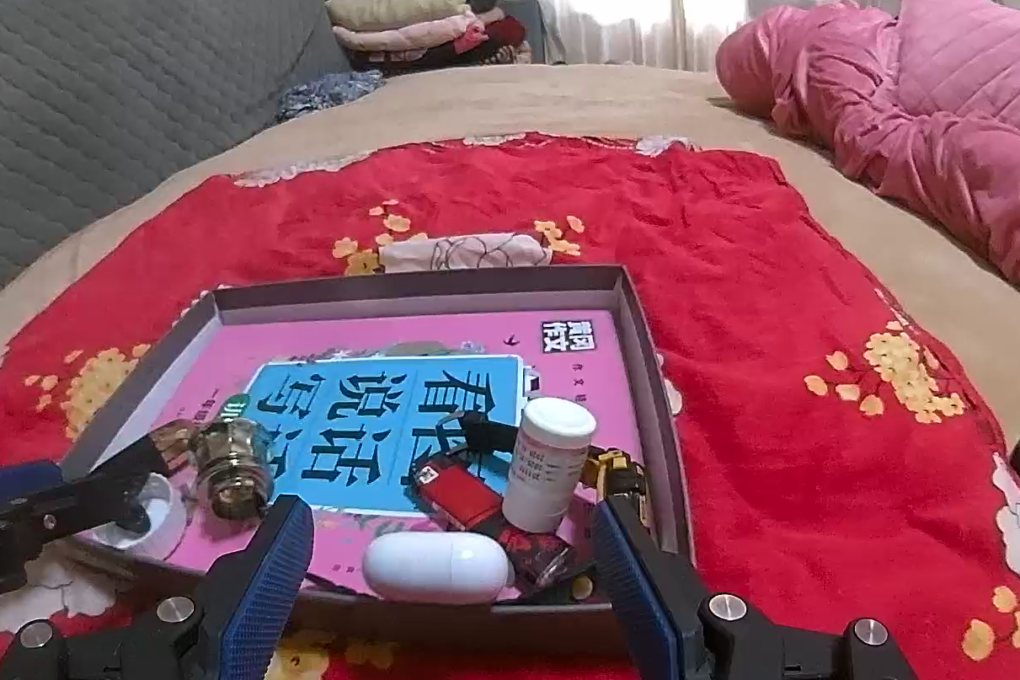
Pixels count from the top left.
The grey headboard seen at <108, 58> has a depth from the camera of 28.6 inches.
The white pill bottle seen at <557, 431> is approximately 1.0 inches in width.
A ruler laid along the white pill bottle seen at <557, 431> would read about 2.0 inches.
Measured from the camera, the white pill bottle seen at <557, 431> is 6.9 inches away.
